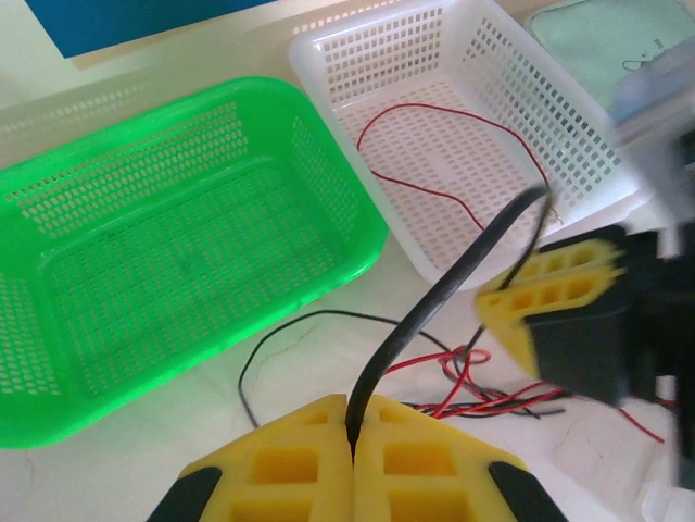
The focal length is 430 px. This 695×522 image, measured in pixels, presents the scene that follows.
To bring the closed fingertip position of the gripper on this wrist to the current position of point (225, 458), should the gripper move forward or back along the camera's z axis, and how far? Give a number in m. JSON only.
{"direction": "back", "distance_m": 0.027}

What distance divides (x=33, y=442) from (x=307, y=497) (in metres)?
0.347

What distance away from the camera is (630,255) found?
0.162 meters

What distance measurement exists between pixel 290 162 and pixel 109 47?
0.220m

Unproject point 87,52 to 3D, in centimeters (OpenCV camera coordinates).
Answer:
(-26.8, -21.3, 43.4)

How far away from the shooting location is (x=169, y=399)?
410mm

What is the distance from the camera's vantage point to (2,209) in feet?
1.349

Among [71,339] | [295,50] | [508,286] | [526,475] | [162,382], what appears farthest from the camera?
[295,50]

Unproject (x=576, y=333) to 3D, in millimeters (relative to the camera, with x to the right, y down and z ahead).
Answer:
(84, 27, 156)

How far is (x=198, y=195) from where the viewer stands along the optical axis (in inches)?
19.88

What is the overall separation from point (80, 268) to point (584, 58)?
62.4 cm

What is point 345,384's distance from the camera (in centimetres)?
41.9

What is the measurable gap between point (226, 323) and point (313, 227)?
0.142 meters

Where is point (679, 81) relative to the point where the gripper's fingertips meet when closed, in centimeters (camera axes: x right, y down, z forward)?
(8.7, -8.3, 2.0)

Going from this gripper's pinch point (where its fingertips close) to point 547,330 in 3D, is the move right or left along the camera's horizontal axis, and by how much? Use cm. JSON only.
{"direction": "right", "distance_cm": 7.5}

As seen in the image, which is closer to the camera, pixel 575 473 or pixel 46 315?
pixel 575 473

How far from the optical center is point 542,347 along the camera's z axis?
0.554ft

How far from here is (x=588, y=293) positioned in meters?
0.159

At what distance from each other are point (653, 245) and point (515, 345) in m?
0.064

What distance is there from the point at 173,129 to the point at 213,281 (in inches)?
6.53

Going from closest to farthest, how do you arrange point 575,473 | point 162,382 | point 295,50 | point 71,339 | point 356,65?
1. point 162,382
2. point 575,473
3. point 71,339
4. point 295,50
5. point 356,65

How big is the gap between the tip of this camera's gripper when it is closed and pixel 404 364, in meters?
0.342

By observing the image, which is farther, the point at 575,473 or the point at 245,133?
the point at 245,133

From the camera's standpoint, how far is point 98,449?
38.9 cm

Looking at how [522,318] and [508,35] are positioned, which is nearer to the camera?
[522,318]

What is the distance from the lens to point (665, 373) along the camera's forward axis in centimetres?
14.6

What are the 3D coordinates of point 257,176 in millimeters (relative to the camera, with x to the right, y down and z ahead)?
(-109, -101, 518)
